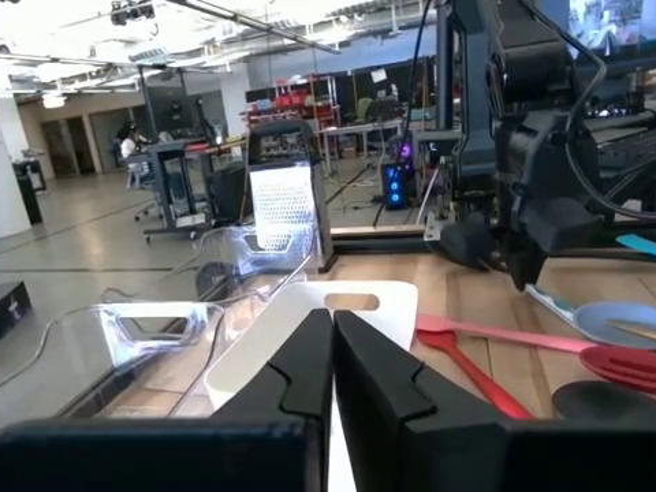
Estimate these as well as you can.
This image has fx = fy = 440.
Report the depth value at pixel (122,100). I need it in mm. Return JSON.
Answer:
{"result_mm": 4600}
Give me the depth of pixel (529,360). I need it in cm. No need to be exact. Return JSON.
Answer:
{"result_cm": 35}
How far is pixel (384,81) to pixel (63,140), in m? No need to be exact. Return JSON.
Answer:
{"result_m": 3.53}
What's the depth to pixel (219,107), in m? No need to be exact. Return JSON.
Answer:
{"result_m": 4.69}
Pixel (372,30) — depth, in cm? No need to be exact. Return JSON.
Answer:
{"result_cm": 450}
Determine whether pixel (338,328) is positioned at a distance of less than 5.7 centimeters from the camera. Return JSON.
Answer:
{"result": false}
